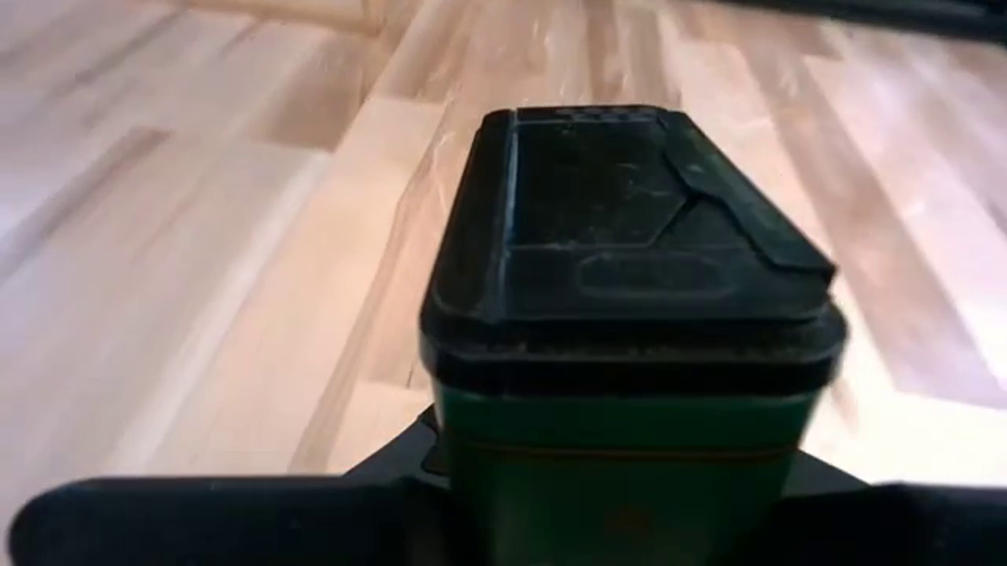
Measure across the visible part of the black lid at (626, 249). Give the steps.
Physical size ≈ 4.0 cm
Endpoints: (441, 249), (815, 249)
Size in pixels = 815 - 441 = 374 px
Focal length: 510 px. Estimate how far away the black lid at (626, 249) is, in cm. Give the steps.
Distance = focal length × physical size / size in pixels = 510 × 4.0 / 374 = 5.5 cm
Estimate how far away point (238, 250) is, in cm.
18.4
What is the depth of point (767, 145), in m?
0.272
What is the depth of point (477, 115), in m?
0.260
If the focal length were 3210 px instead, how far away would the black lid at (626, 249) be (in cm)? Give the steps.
Distance = focal length × physical size / size in pixels = 3210 × 4.0 / 374 = 34.3 cm
